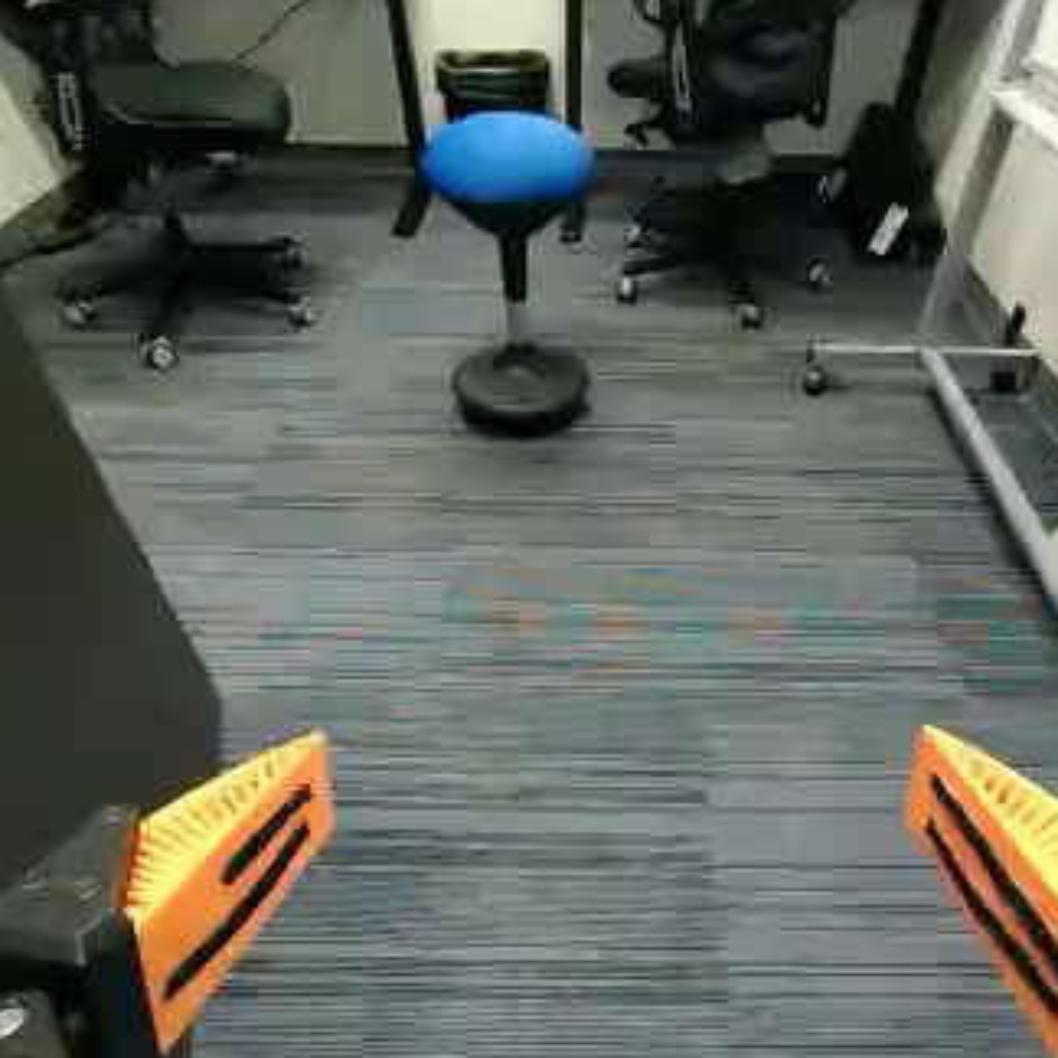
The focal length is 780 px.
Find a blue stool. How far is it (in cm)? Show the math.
Pixel: (511, 168)
Edge pixels: (507, 112), (507, 432)
Apparent size = 432 - 112 = 320 px
True size ~ 62.1 cm
Depth = focal length * true size / apparent size = 780 * 62.1 / 320 = 151.4 cm
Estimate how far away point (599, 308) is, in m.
2.23
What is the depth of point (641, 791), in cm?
118.3
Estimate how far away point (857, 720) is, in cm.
127.4
